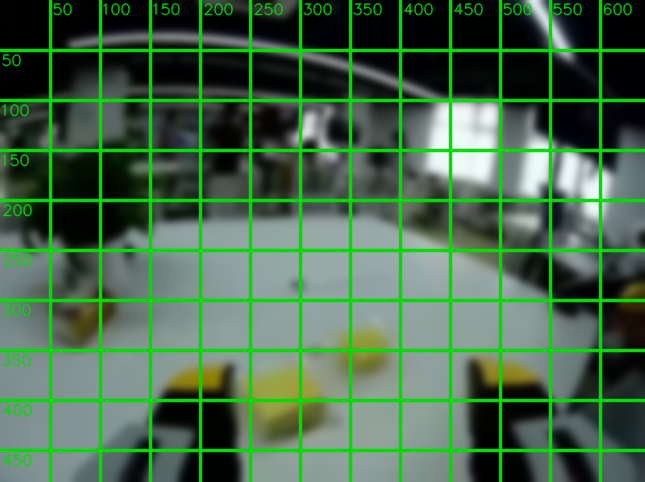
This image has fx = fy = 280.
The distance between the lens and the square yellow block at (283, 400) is 0.3 meters.
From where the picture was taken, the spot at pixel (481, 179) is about 4.8 meters away.
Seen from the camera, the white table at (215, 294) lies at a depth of 0.6 meters.
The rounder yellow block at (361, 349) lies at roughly 0.4 meters from the camera.
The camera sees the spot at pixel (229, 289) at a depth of 0.6 meters.
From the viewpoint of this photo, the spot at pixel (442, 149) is 5.4 meters away.
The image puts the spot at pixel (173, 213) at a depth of 3.0 meters.
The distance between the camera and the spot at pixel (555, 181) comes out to 0.8 meters.
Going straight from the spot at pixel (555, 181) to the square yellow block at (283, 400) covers 1.2 meters.
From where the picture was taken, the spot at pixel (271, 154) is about 3.5 meters away.
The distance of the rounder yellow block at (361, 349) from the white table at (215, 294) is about 0.3 meters.
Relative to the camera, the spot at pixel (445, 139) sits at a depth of 5.3 meters.
